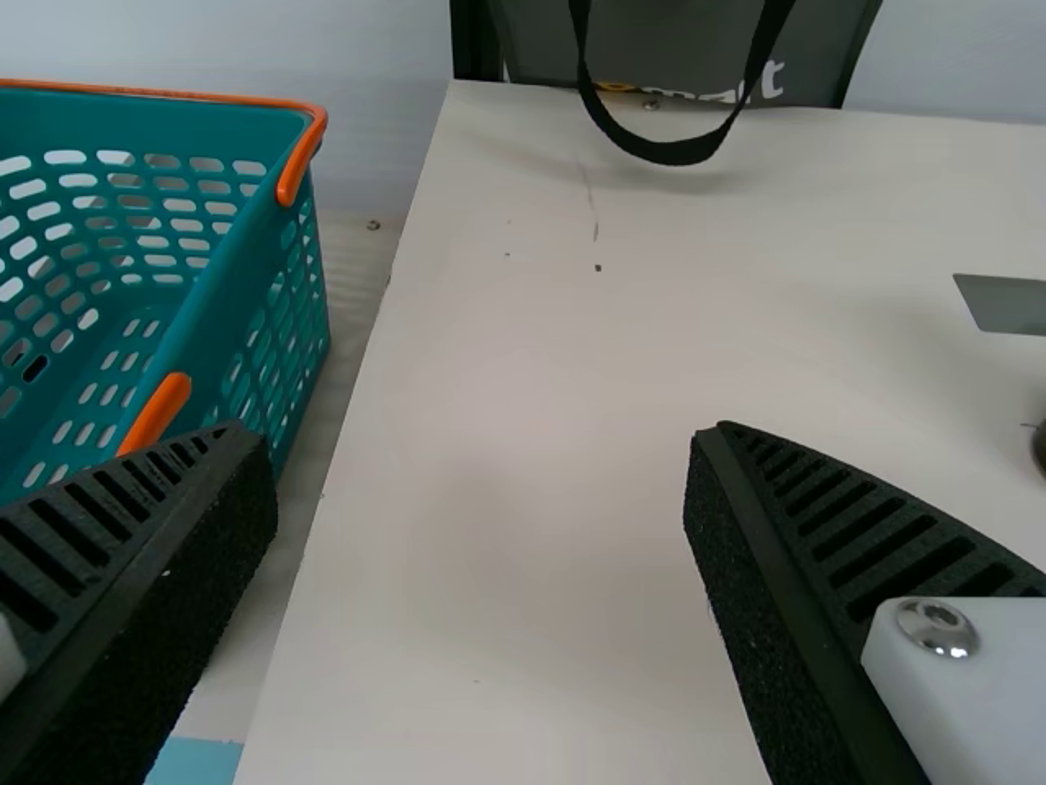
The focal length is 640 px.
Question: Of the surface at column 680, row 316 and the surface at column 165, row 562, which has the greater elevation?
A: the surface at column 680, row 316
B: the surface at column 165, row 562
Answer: B

